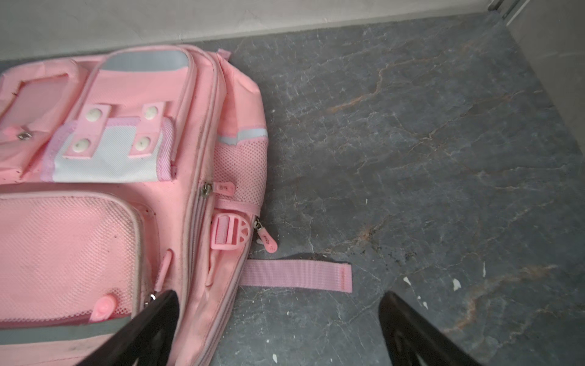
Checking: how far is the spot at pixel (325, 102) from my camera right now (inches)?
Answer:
11.8 inches
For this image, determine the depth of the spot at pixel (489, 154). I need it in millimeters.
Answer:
255 millimeters
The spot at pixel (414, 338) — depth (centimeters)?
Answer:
7.0 centimeters
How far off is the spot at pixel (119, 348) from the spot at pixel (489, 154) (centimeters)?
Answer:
37.4 centimeters
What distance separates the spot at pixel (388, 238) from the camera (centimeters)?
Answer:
23.0 centimeters
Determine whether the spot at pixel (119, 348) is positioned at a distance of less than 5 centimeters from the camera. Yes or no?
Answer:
no
